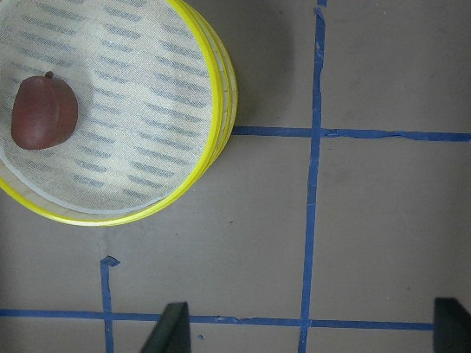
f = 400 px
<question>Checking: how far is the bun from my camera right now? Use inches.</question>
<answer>about 12.8 in</answer>
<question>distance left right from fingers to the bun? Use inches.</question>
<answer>8.0 in to the left</answer>
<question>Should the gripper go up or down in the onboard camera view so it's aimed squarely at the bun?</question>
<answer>up</answer>
